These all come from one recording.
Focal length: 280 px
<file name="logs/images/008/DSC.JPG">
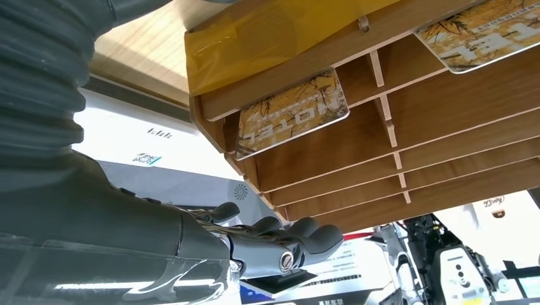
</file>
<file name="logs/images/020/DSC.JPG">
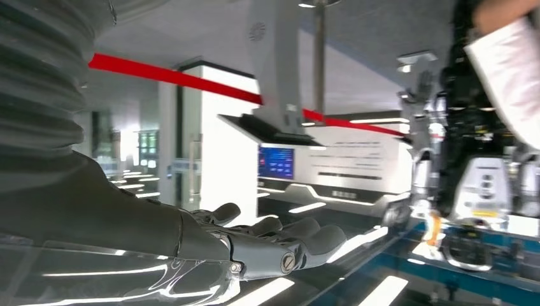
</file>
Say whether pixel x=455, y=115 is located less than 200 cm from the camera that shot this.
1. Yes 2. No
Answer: 1.
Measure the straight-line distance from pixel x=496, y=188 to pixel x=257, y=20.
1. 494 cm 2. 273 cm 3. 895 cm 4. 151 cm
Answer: 4.
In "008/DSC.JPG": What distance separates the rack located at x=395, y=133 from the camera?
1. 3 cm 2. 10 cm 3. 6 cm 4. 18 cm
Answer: 4.
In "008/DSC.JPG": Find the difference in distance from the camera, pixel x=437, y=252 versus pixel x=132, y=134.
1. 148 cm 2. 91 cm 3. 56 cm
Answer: 1.
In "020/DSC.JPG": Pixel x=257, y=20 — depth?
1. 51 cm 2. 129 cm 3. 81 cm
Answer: 2.
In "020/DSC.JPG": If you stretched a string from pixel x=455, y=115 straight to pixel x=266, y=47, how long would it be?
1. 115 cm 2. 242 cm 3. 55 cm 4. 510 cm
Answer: 1.
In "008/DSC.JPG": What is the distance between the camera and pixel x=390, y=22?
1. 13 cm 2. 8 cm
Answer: 1.
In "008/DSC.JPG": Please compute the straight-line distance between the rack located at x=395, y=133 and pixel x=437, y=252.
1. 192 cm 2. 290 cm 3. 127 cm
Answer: 1.
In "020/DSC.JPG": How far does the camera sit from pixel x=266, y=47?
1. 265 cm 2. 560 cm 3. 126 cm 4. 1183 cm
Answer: 3.
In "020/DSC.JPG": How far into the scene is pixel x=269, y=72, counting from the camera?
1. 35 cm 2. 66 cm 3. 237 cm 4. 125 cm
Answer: 4.
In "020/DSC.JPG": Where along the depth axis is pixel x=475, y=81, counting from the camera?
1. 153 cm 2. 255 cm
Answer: 1.
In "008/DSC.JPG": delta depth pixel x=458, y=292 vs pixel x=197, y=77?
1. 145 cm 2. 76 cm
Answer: 1.
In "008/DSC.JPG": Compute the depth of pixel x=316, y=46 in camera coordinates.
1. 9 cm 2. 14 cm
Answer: 2.
